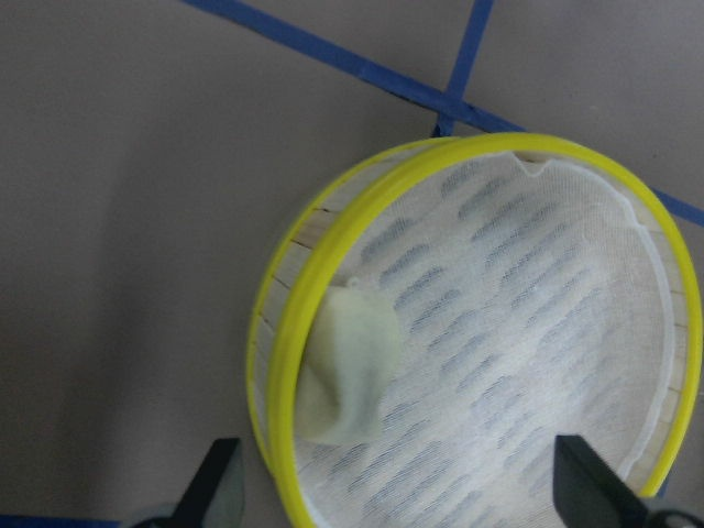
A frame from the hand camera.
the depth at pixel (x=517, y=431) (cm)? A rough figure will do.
Approx. 26 centimeters
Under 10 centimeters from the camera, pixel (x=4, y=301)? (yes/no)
No
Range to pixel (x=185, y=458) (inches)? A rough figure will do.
Approx. 9 inches
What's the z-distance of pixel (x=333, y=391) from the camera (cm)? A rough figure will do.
Approx. 21 centimeters
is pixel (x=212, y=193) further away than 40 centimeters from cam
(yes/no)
No
